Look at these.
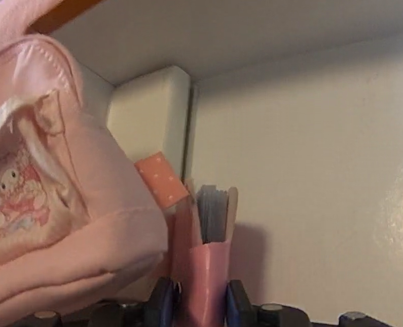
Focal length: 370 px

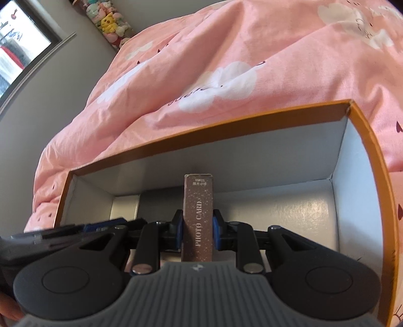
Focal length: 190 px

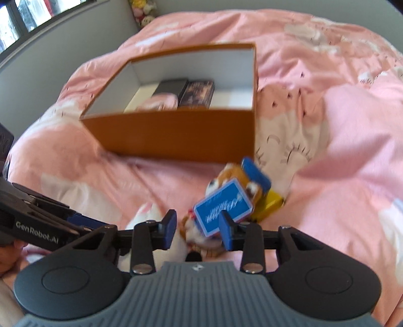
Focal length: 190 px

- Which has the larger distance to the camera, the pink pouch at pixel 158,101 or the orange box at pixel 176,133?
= pink pouch
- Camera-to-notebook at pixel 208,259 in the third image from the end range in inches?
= 5.2
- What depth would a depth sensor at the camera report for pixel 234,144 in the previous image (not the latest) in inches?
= 5.2
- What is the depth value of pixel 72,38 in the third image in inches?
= 39.6
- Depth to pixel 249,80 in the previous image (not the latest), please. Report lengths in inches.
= 8.2
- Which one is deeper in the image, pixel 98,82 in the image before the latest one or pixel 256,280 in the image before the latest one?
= pixel 98,82 in the image before the latest one
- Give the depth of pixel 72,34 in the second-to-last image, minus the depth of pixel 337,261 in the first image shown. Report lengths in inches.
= 34.4
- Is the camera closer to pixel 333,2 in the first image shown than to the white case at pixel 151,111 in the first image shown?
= Yes
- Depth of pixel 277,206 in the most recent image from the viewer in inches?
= 9.6
